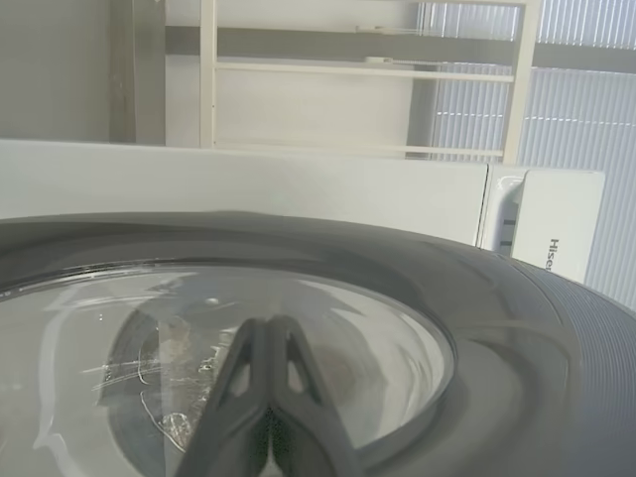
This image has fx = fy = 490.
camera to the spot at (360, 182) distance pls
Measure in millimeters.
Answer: 466 millimeters
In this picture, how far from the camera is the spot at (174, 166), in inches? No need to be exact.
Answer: 19 inches
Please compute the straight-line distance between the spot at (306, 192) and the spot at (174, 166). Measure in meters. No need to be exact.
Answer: 0.13 meters
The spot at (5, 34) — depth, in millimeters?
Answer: 644 millimeters
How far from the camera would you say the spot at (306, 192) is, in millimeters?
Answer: 469 millimeters
